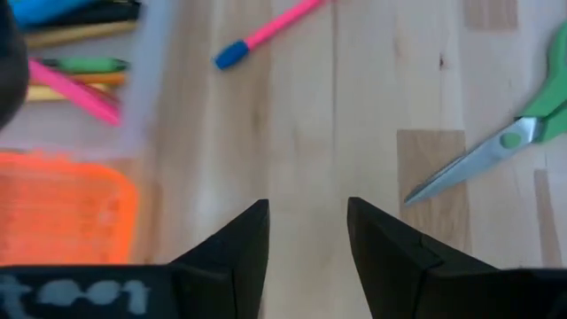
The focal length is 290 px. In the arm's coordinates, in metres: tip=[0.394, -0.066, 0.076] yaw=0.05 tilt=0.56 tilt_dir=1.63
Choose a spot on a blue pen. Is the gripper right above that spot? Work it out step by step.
Blue pen: at (32, 16)
Going straight down, the gripper lands at: (302, 217)
Gap right in the image ≈ -0.177 m
Gap up in the image ≈ 0.129 m
Image right, in the arm's axes = (cos(yaw), sin(yaw)) = (cos(0.05), sin(0.05)) = (0.999, 0.050)
Image up, in the arm's axes = (-sin(yaw), cos(yaw)) = (-0.050, 0.999)
Move = gap right × image right + gap up × image up = -0.177 × (0.999, 0.050) + 0.129 × (-0.050, 0.999) = (-0.183, 0.120) m
New position = tip + move = (0.394, -0.066) + (-0.183, 0.120) = (0.211, 0.054) m
Length of the move = √((-0.183)² + 0.120²) = 0.219 m
Lined up (within 0.02 m)? 0.219 ≥ 0.02, so no
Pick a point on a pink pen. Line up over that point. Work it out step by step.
Pink pen: at (99, 105)
Going straight down, the gripper lands at: (302, 217)
Gap right in the image ≈ -0.132 m
Gap up in the image ≈ 0.071 m
Image right, in the arm's axes = (cos(yaw), sin(yaw)) = (cos(0.05), sin(0.05)) = (0.999, 0.050)
Image up, in the arm's axes = (-sin(yaw), cos(yaw)) = (-0.050, 0.999)
Move = gap right × image right + gap up × image up = -0.132 × (0.999, 0.050) + 0.071 × (-0.050, 0.999) = (-0.135, 0.064) m
New position = tip + move = (0.394, -0.066) + (-0.135, 0.064) = (0.259, -0.002) m
Length of the move = √((-0.135)² + 0.064²) = 0.149 m
Lined up before moving (within 0.02 m)? 0.149 ≥ 0.02, so no
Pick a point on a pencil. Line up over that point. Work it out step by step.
Pencil: at (42, 39)
Going straight down, the gripper lands at: (302, 217)
Gap right in the image ≈ -0.185 m
Gap up in the image ≈ 0.125 m
Image right, in the arm's axes = (cos(yaw), sin(yaw)) = (cos(0.05), sin(0.05)) = (0.999, 0.050)
Image up, in the arm's axes = (-sin(yaw), cos(yaw)) = (-0.050, 0.999)
Move = gap right × image right + gap up × image up = -0.185 × (0.999, 0.050) + 0.125 × (-0.050, 0.999) = (-0.191, 0.116) m
New position = tip + move = (0.394, -0.066) + (-0.191, 0.116) = (0.203, 0.050) m
Length of the move = √((-0.191)² + 0.116²) = 0.223 m
Lined up before moving (within 0.02 m)? 0.223 ≥ 0.02, so no
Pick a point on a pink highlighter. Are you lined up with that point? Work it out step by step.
Pink highlighter: at (236, 50)
Going straight down, the gripper lands at: (302, 217)
Gap right in the image ≈ -0.044 m
Gap up in the image ≈ 0.114 m
Image right, in the arm's axes = (cos(yaw), sin(yaw)) = (cos(0.05), sin(0.05)) = (0.999, 0.050)
Image up, in the arm's axes = (-sin(yaw), cos(yaw)) = (-0.050, 0.999)
Move = gap right × image right + gap up × image up = -0.044 × (0.999, 0.050) + 0.114 × (-0.050, 0.999) = (-0.050, 0.112) m
New position = tip + move = (0.394, -0.066) + (-0.050, 0.112) = (0.344, 0.046) m
Length of the move = √((-0.050)² + 0.112²) = 0.123 m
Lined up (within 0.02 m)? 0.123 ≥ 0.02, so no
